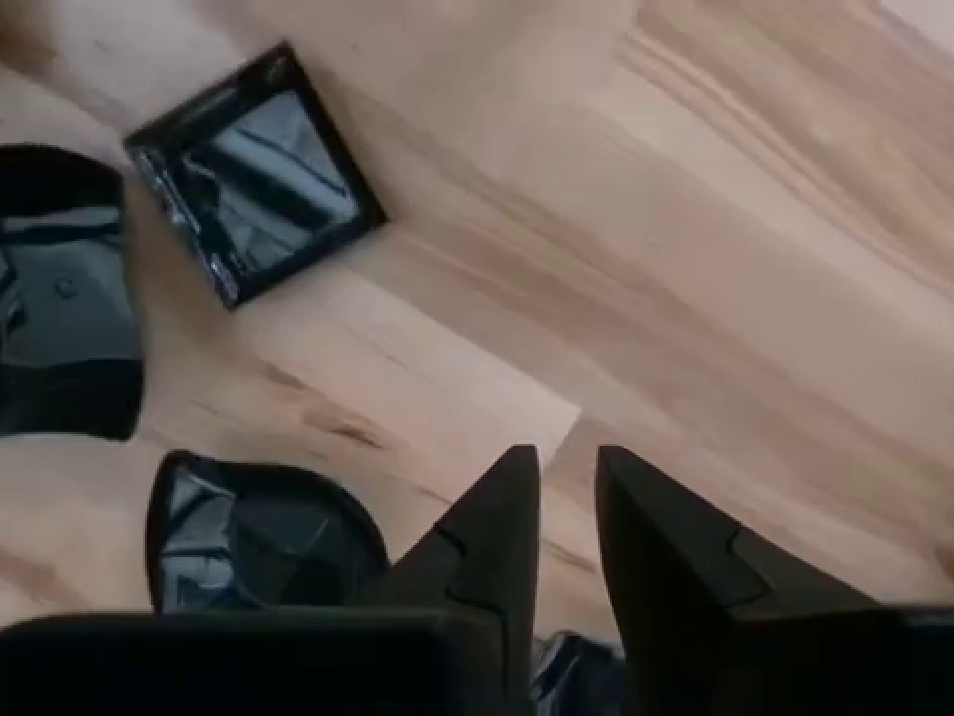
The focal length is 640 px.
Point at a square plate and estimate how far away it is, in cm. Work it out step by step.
Position in the image: (243, 158)
Endpoints: (204, 92), (309, 266)
Size in the image = √((309 - 204)² + (266 - 92)²) = 203 px
True size ≈ 6.1 cm
Distance from the camera = focal length · true size / size in the image = 640 · 6.1 / 203 = 19.2 cm
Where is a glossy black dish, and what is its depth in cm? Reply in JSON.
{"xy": [4, 351], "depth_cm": 21.4}
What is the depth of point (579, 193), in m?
0.218
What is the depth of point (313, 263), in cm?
21.2
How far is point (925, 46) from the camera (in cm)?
20.9
